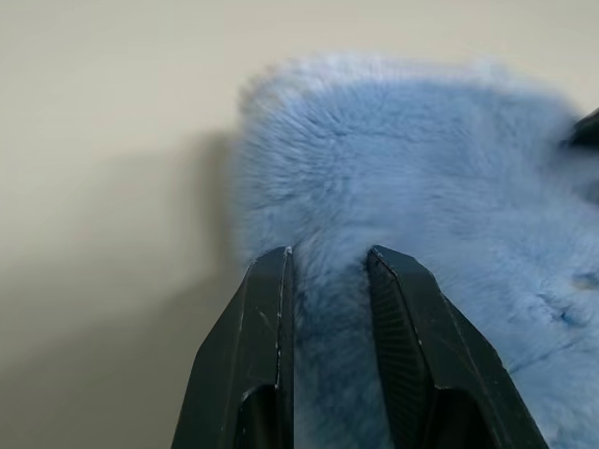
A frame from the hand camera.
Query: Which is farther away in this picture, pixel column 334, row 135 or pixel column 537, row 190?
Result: pixel column 537, row 190
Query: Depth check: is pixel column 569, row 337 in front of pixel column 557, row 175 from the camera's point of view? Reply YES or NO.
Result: YES
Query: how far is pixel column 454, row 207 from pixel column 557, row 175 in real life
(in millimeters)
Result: 52
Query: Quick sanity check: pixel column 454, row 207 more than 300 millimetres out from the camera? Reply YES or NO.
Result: NO
